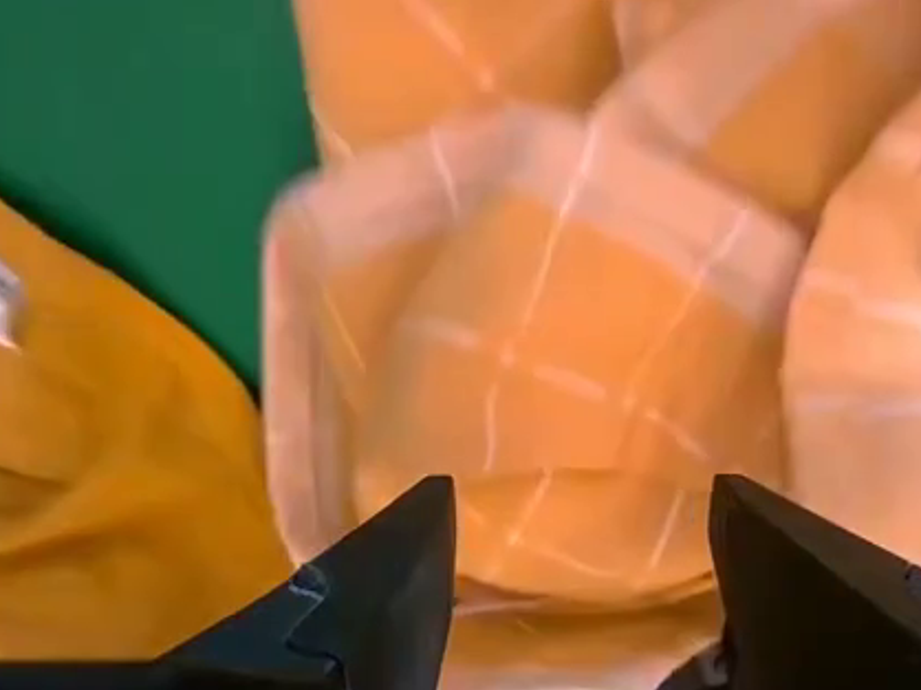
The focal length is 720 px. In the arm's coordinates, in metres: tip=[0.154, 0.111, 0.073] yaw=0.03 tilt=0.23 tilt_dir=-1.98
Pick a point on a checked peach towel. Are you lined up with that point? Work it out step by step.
Checked peach towel: at (714, 329)
Spot straight below the gripper: (609, 350)
Offset right in the image ≈ 0.023 m
Offset up in the image ≈ 0.002 m
Image right, in the arm's axes = (cos(yaw), sin(yaw)) = (cos(0.03), sin(0.03)) = (1.000, 0.030)
Image up, in the arm's axes = (-sin(yaw), cos(yaw)) = (-0.030, 1.000)
Move = offset right · image right + offset up · image up = 0.023 · (1.000, 0.030) + 0.002 · (-0.030, 1.000) = (0.023, 0.003) m
Goal = tip + move = (0.154, 0.111) + (0.023, 0.003) = (0.177, 0.114) m
Length of the move = √(0.023² + 0.003²) = 0.023 m
Lined up (within 0.02 m)? 0.023 ≥ 0.02, so no
